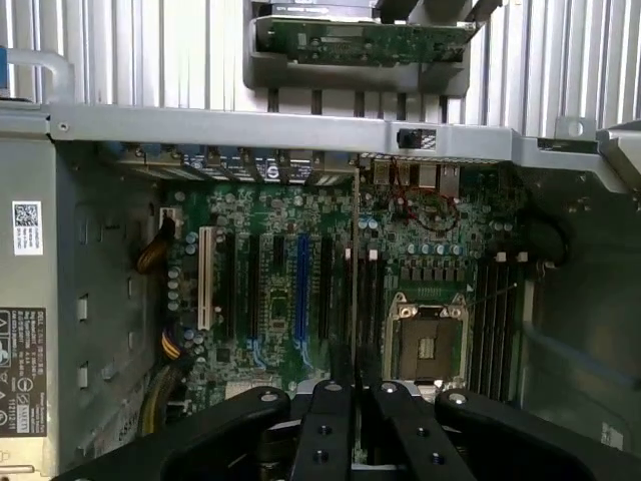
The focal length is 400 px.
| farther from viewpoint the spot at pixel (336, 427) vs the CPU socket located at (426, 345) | CPU socket located at (426, 345) |
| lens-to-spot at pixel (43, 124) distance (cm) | 18.1 |
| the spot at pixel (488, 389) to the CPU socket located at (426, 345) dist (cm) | 7.6 |
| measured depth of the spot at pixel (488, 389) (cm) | 36.9 |
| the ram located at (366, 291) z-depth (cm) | 35.1 |
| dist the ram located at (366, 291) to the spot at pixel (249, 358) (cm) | 11.9 |
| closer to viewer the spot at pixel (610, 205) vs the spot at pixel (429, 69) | spot at pixel (610, 205) |
